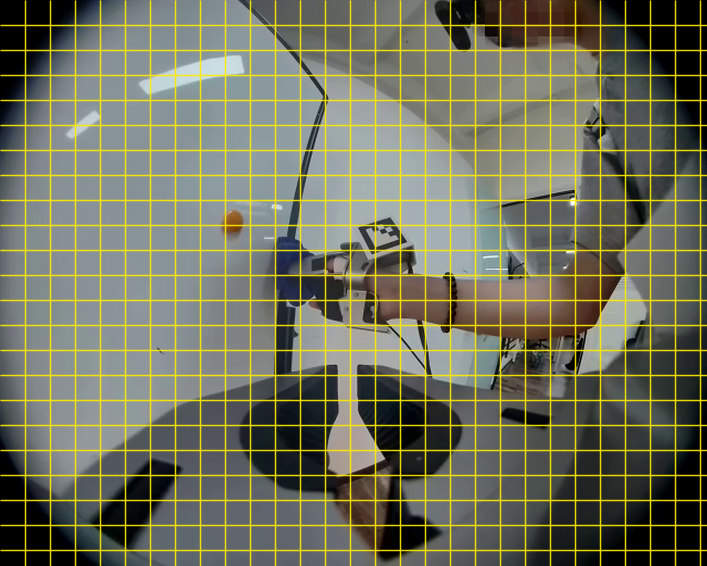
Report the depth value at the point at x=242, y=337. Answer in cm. 22.6 centimeters
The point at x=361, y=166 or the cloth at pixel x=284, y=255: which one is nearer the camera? the cloth at pixel x=284, y=255
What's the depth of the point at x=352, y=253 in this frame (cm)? 22.8 centimeters
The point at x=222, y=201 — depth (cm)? 17.6 centimeters
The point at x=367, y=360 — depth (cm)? 69.7 centimeters
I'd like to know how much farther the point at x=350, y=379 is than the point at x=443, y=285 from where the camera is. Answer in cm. 44.8 centimeters
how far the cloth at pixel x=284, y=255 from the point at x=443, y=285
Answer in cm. 24.1 centimeters
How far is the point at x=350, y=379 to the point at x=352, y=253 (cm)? 62.6 centimeters
